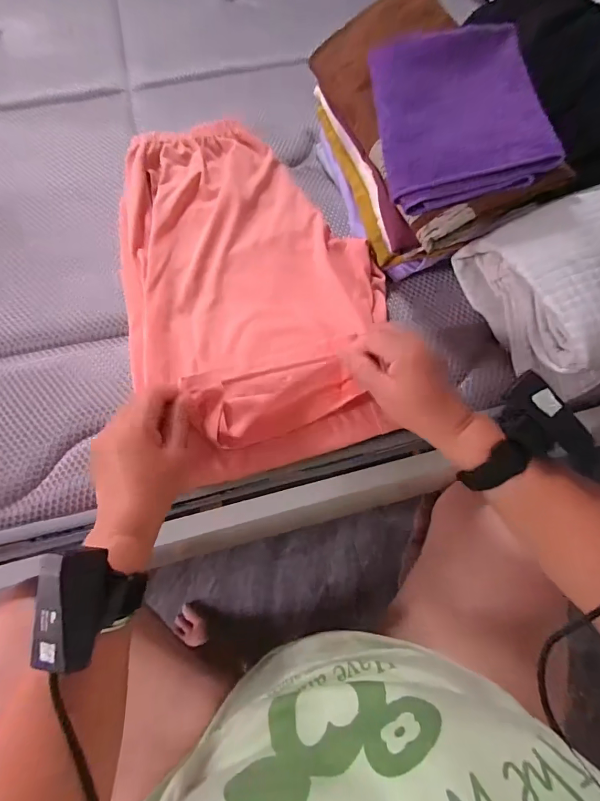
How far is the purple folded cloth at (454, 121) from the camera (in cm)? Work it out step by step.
Edge pixels: (388, 190), (560, 141)
Actual size ≈ 16.4 cm
Apparent size = sqrt((560 - 388)^2 + (190 - 141)^2) = 179 px
Focal length ≈ 400 px
Depth = focal length * actual size / apparent size = 400 * 16.4 / 179 = 36.6 cm
